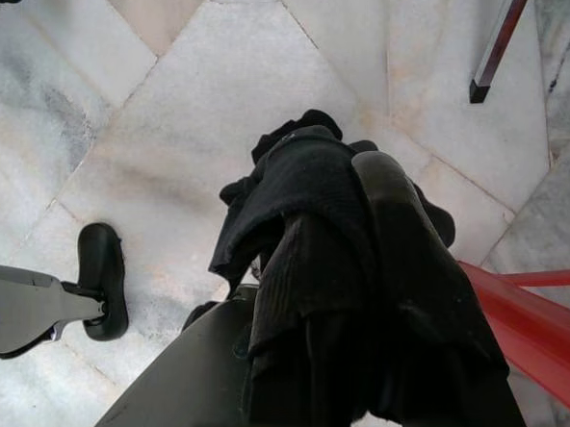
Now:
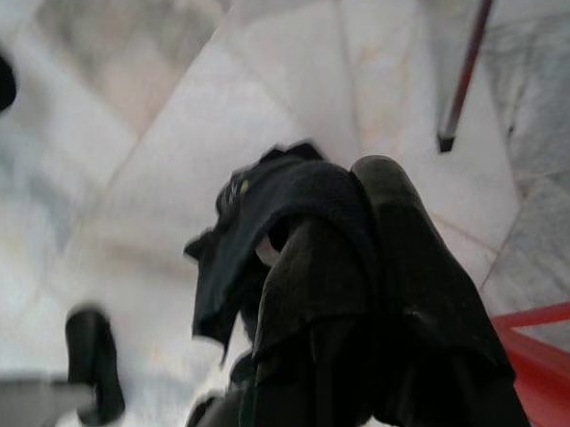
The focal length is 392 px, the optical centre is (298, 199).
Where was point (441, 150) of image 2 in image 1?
[472, 100]
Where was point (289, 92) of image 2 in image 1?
[317, 23]
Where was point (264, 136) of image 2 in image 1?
[286, 68]
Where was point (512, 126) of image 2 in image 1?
[555, 81]
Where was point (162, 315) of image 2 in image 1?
[169, 241]
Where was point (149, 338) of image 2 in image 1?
[156, 261]
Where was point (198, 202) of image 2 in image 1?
[213, 131]
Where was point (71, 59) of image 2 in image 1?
out of view
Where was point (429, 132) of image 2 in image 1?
[463, 79]
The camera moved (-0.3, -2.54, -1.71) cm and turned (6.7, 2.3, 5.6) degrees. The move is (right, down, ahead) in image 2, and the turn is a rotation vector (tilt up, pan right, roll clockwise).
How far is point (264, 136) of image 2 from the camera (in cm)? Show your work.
In image 1: (286, 68)
Lens distortion: small
Without the rotation = (286, 68) rotated by (-6.7, -2.3, -5.6) degrees = (261, 119)
Parallax in y = 119 - 136 = -17 px
Pixels from centre = 119 - 199 = -80 px
Depth = (focal length · move down - pixels from centre · move ahead) / parallax = (392 · (-2.54) - (-80) · (-1.71)) / (-17) = (-995.68 - 136.8) / (-17) = -1132.48 / (-17) = 66.6 cm
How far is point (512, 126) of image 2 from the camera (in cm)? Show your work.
In image 1: (555, 81)
Lens distortion: small
Without the rotation = (555, 81) rotated by (-6.7, -2.3, -5.6) degrees = (516, 109)
Parallax in y = 109 - 126 = -17 px
Pixels from centre = 109 - 199 = -90 px
Depth = (focal length · move down - pixels from centre · move ahead) / parallax = (392 · (-2.54) - (-90) · (-1.71)) / (-17) = (-995.68 - 153.9) / (-17) = -1149.58 / (-17) = 67.6 cm
